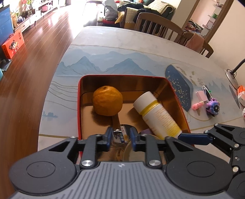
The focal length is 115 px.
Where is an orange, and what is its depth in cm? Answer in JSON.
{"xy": [107, 102], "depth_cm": 18.1}
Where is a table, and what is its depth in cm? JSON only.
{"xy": [116, 46], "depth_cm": 36.4}
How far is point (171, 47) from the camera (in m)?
0.479
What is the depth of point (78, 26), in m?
1.929
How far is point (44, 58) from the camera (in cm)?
126.7
